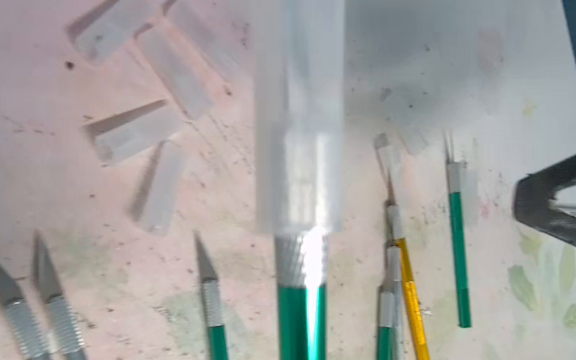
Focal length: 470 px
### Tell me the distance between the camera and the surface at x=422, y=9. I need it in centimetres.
36.5 cm or so.

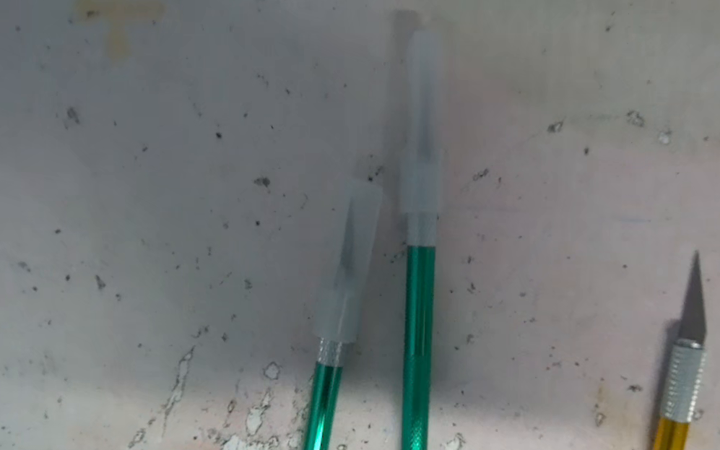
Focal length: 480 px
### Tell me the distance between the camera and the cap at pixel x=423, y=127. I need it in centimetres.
13.6 cm or so.

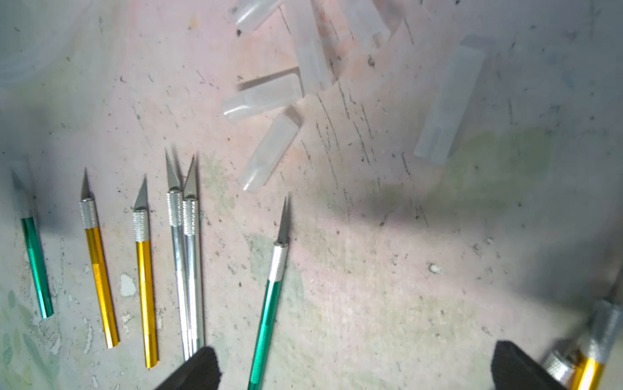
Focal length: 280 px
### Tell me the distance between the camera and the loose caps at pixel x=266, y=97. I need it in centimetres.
15.3 cm or so.

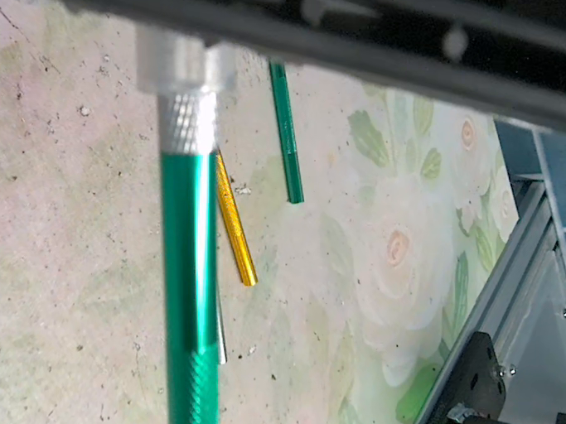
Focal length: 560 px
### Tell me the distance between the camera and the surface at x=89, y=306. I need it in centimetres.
22.1 cm or so.

